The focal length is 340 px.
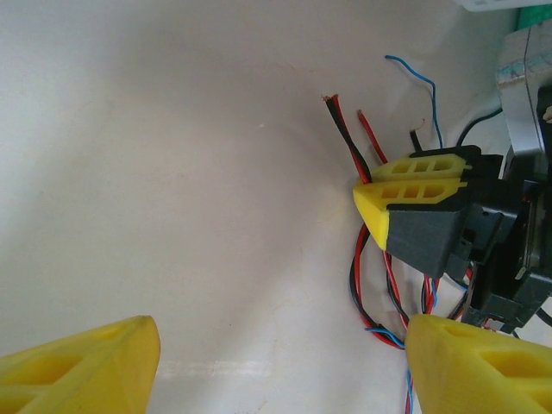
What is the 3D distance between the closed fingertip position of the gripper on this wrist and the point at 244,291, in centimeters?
9.1

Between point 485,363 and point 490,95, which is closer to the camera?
point 485,363

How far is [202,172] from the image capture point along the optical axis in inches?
6.54

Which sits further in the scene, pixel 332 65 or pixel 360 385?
pixel 360 385

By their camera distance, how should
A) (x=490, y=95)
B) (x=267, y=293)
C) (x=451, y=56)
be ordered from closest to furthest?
(x=267, y=293) → (x=451, y=56) → (x=490, y=95)

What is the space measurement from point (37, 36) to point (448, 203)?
190mm

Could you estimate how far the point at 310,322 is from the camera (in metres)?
0.208

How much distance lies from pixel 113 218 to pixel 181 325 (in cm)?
6.1

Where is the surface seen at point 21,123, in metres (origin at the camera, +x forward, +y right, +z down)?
(0.127, -0.097, -0.031)

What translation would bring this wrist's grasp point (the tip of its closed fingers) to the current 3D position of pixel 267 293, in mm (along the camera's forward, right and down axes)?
(97, -6, 14)

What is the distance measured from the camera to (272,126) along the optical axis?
7.32 inches

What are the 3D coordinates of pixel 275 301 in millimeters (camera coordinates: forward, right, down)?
(193, -1, 54)

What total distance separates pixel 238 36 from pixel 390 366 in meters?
0.243

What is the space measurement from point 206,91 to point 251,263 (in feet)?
0.298

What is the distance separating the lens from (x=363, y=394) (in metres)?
0.237

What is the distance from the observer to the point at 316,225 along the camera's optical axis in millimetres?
206

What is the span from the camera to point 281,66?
7.35 inches

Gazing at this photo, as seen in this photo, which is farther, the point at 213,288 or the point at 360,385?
the point at 360,385

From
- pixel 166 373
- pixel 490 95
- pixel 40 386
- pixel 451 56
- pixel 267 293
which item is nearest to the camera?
pixel 40 386

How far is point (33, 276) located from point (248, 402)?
0.417 feet

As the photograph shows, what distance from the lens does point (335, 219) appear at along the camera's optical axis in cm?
21.4

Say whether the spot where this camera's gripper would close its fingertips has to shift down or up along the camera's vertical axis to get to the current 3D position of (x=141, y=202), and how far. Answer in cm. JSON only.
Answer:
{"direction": "up", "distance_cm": 3.7}

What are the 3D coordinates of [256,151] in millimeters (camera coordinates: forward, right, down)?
(182, -11, -29)

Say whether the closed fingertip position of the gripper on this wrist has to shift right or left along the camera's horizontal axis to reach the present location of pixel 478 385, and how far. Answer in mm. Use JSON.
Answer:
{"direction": "right", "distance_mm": 36}

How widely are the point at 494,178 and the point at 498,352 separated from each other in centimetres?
12.2

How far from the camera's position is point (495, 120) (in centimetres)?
31.2

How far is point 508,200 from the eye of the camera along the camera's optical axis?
154 mm
